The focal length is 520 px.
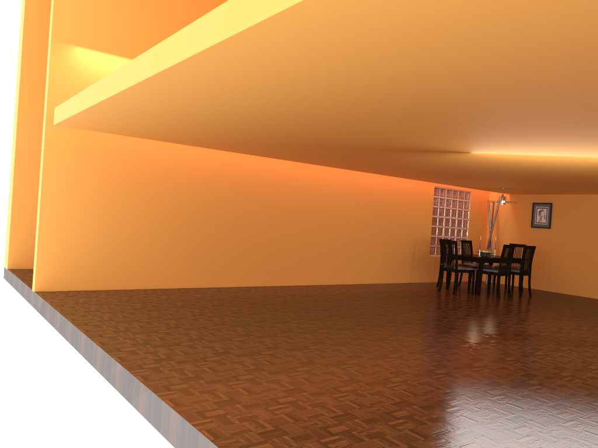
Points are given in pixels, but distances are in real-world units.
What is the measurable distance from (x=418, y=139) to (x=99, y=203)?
140 inches

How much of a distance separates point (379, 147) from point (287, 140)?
903mm

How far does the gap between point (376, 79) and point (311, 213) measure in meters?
4.92

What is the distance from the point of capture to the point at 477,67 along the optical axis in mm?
2402

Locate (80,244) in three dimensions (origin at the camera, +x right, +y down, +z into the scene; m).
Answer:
(-2.41, 0.23, 5.70)

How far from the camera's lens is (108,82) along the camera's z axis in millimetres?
3654

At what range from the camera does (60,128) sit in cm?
553

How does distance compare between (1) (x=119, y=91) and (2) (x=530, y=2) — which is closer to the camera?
(2) (x=530, y=2)

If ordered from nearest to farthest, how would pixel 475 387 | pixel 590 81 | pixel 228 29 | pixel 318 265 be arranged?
pixel 228 29
pixel 590 81
pixel 475 387
pixel 318 265

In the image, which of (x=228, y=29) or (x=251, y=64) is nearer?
(x=228, y=29)

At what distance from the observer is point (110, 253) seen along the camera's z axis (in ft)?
19.3

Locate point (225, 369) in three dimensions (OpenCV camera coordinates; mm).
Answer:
(-455, 897, 3187)

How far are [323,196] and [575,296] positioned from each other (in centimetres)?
462

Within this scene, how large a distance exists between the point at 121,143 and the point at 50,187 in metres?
0.91

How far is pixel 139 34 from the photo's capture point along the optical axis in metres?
5.98

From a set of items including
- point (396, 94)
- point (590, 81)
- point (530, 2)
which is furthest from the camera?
point (396, 94)

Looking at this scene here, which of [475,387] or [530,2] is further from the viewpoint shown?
[475,387]

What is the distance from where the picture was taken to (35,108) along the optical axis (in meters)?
7.19

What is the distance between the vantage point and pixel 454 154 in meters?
5.21

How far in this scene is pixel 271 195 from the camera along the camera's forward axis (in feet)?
23.5

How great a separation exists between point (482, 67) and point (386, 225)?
20.3 feet

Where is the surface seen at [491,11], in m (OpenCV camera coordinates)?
(0.66, -0.73, 1.78)

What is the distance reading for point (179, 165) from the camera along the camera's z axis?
6.34 metres
